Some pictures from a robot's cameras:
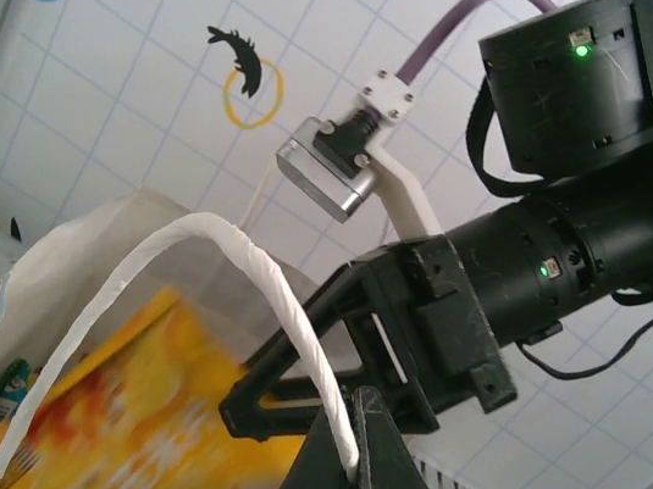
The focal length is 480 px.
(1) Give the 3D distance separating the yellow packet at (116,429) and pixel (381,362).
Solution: 133 millimeters
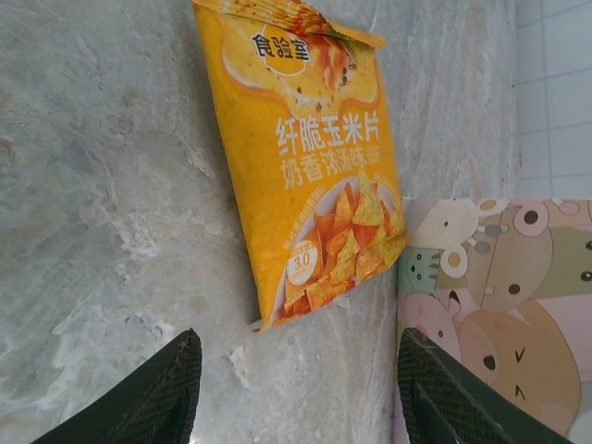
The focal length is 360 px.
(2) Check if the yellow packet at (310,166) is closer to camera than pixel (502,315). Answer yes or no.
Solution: Yes
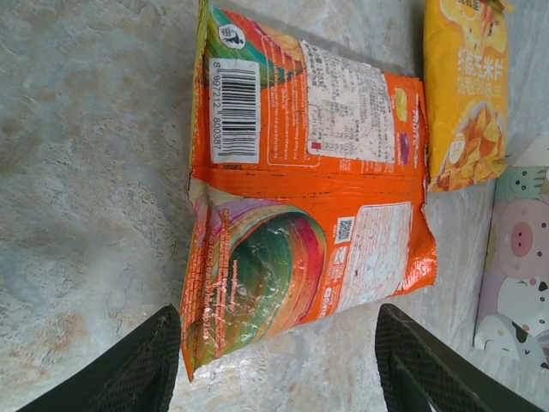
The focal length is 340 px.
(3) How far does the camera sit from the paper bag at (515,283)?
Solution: 287 millimeters
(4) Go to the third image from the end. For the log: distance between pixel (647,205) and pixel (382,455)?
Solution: 181 millimeters
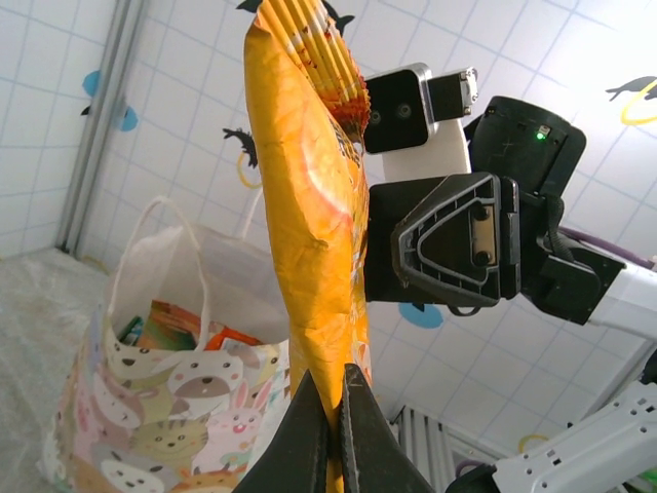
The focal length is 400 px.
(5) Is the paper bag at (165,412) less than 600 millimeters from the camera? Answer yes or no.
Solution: Yes
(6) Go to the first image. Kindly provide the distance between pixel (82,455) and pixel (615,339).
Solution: 595 millimeters
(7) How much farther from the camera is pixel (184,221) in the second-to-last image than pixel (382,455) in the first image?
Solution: 69 millimeters
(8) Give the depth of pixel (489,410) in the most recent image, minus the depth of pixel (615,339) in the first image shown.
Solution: 170 millimeters
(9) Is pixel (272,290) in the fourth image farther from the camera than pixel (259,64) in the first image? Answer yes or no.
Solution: No
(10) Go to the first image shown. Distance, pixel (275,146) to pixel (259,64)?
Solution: 93 millimeters
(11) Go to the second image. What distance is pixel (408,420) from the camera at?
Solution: 87 millimeters
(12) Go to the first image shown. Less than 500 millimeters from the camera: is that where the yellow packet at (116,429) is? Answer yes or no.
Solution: Yes
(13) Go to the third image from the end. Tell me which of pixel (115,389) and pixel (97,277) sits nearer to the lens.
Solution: Pixel (115,389)
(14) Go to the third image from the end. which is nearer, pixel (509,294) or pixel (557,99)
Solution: Pixel (509,294)
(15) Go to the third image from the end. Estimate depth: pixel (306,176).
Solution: 165 millimeters
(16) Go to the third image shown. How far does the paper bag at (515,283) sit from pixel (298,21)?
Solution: 280 millimeters
